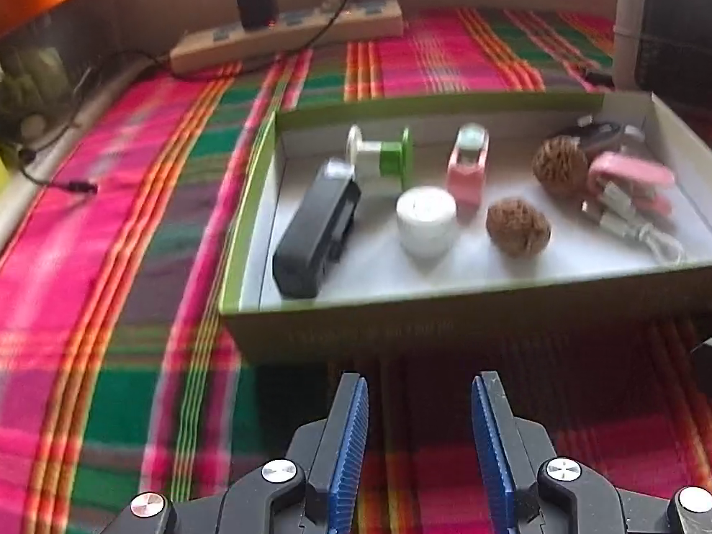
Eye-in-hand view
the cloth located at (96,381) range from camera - 159 mm
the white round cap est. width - 25 mm
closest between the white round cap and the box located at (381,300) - The box
